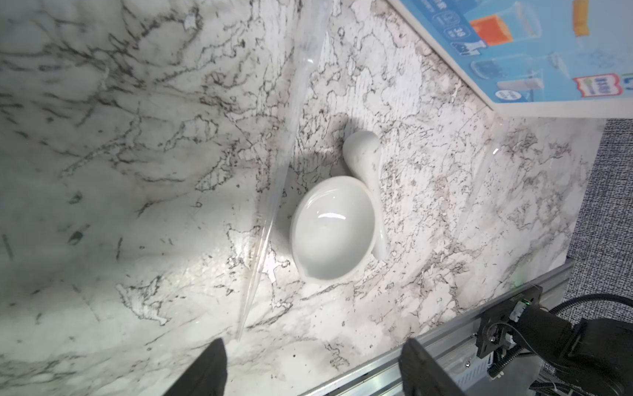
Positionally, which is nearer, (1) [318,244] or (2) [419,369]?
(2) [419,369]

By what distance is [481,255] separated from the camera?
314 mm

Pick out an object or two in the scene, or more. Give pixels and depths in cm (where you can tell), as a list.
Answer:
- thin clear rod (277,184)
- white pestle (364,157): 15.6 cm
- white mortar bowl (332,230): 16.5 cm

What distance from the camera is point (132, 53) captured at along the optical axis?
0.350 feet

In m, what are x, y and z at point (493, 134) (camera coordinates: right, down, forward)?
(0.190, -0.063, 0.275)

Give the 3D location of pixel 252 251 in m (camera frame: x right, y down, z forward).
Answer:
(-0.039, 0.031, 0.150)

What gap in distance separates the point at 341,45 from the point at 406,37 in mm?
59

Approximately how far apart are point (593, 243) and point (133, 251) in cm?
81.5

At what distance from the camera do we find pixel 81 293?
10.9 centimetres

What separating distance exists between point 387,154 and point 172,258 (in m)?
0.16

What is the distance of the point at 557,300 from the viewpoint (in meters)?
0.56

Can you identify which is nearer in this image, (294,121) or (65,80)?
(65,80)

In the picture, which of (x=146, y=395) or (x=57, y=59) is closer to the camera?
(x=57, y=59)

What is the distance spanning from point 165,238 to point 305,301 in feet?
0.33

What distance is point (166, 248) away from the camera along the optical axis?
12.4cm

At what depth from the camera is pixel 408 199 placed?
0.721 ft

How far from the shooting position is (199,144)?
0.12 metres

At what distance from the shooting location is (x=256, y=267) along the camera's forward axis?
0.502 feet
